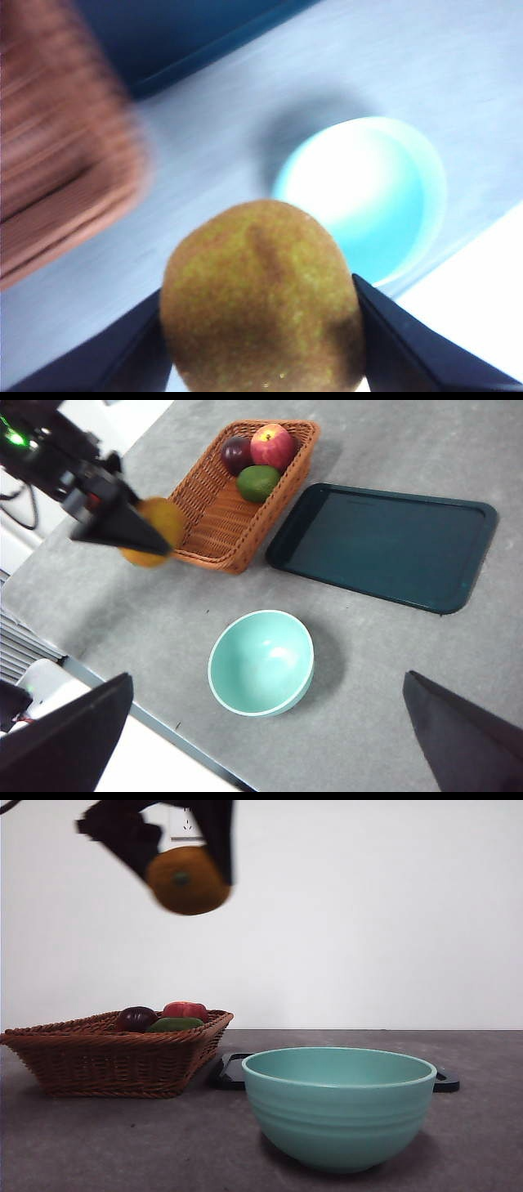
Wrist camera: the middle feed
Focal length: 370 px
Prompt: Not the pixel distance, the real one: how far is the green fruit at (257, 482) from the wicker basket at (238, 498)?
A: 4.5 centimetres
B: 13.5 centimetres
C: 7.8 centimetres
Response: C

